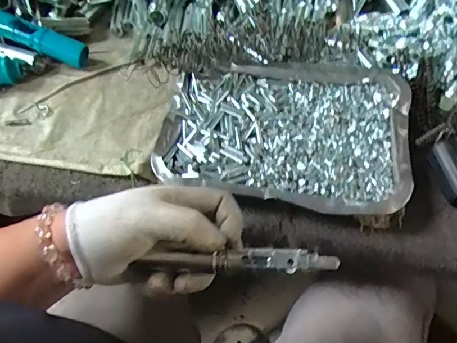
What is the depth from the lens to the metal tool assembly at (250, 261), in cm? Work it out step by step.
Edges: (136, 261), (341, 261)
Actual size across the line of sight ≈ 15.3 cm
Size in the image = 341 - 136 = 205 px
Focal length ≈ 410 px
Depth = focal length · actual size / size in the image = 410 · 15.3 / 205 = 30.6 cm
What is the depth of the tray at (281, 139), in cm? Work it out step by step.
Edges: (153, 147), (409, 147)
Actual size across the line of sight ≈ 27.1 cm
Size in the image = 409 - 153 = 256 px
Depth = focal length · actual size / size in the image = 410 · 27.1 / 256 = 43.4 cm
